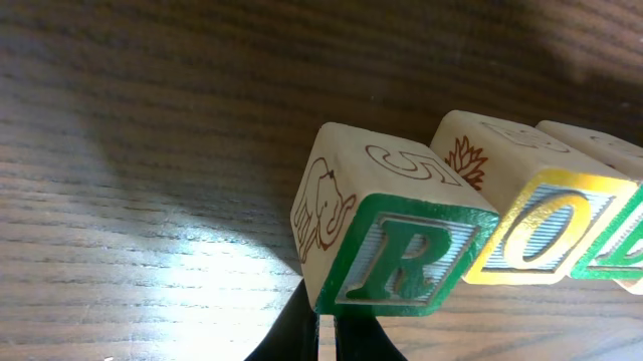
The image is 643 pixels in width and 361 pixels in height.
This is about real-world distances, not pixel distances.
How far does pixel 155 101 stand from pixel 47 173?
2.8 centimetres

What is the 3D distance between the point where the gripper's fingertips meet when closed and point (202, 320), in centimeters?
3.9

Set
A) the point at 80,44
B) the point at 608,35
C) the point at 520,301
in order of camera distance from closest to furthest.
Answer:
1. the point at 80,44
2. the point at 608,35
3. the point at 520,301

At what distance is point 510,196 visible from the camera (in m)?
0.064

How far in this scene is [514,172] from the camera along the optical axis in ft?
0.209

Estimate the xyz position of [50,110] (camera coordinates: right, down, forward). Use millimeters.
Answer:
(-52, -14, 62)

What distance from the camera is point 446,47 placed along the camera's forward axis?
73 mm

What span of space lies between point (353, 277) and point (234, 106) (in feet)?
0.140

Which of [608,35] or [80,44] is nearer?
[80,44]

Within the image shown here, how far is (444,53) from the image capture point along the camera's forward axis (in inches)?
2.90

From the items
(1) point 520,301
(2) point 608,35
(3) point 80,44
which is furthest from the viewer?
(1) point 520,301

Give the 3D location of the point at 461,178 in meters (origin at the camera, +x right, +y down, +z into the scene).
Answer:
(0.030, -0.001, 0.071)

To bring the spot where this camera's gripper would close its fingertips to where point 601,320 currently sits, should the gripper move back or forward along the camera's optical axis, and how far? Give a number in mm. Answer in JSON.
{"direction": "forward", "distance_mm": 78}

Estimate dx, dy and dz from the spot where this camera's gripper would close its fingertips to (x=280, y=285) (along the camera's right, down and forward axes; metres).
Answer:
(-0.012, -0.001, 0.007)

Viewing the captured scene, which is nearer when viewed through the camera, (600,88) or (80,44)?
(80,44)

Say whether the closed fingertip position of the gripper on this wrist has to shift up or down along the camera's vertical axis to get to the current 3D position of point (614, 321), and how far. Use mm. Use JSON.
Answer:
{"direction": "down", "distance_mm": 43}

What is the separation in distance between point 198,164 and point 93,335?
2.61 inches

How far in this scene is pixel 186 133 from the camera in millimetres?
70

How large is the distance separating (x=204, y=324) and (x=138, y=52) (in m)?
0.082

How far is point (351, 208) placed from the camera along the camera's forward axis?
5.6 centimetres

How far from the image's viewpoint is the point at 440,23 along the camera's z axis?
2.75 inches

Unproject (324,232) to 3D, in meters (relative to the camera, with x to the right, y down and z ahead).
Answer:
(0.000, 0.010, 0.064)

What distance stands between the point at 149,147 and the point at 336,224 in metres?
0.044

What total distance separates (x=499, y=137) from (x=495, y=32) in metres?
0.025

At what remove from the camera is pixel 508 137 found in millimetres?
71

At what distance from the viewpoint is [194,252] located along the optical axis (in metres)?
0.087
